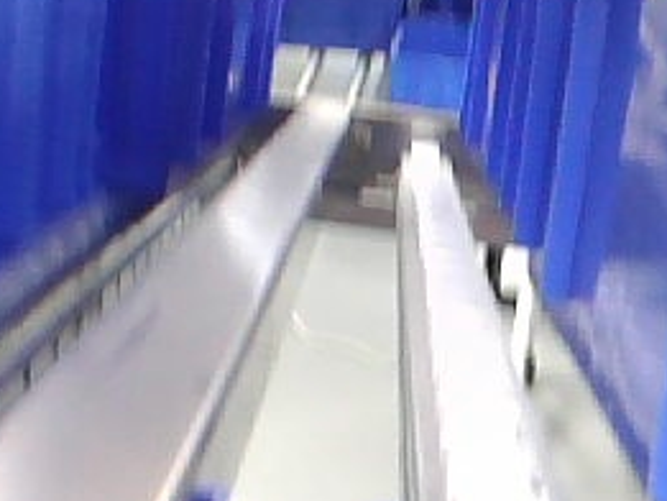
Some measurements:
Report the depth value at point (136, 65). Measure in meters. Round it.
I'd say 0.63m.
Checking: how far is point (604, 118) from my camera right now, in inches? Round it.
I'd estimate 16in.
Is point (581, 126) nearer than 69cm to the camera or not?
yes
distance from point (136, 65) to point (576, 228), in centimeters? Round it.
I'd say 28cm.
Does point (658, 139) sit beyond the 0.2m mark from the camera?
yes
